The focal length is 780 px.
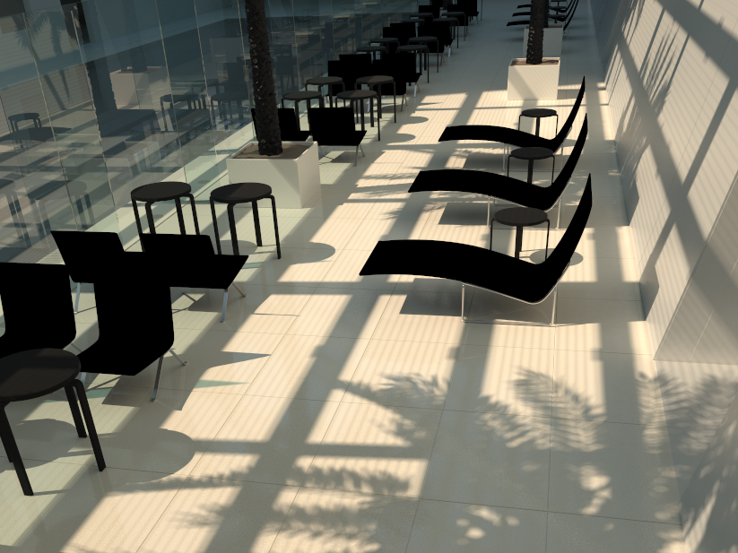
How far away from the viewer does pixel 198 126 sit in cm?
1109

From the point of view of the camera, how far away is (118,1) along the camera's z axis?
9722 millimetres

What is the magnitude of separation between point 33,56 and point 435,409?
5.33 metres

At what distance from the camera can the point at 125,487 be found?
5.22 metres

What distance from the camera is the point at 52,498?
5.13 meters

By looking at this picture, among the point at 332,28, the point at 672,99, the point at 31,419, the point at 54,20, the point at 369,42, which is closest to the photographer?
the point at 31,419

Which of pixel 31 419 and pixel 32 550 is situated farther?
pixel 31 419

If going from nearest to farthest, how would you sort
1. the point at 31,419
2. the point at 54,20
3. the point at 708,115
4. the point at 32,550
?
the point at 32,550, the point at 31,419, the point at 708,115, the point at 54,20

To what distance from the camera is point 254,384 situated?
255 inches

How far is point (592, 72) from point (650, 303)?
44.7ft

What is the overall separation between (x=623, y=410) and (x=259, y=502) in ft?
9.29

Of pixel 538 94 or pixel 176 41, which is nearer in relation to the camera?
pixel 176 41

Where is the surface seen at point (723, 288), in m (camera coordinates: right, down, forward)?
(2.76, 0.10, 6.25)

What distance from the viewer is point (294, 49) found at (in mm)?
16095

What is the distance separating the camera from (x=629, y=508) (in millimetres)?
4788

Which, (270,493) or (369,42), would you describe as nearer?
(270,493)

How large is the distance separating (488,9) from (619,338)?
30.1 m

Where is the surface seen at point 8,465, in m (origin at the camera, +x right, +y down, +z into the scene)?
(-2.64, 1.36, 5.53)

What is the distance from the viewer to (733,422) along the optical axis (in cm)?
437

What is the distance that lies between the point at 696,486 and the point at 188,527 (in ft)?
10.4

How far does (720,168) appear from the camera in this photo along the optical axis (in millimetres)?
6412

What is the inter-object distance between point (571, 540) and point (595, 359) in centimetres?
239

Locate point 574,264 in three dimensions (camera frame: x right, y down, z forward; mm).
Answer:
(2209, -108, 8644)
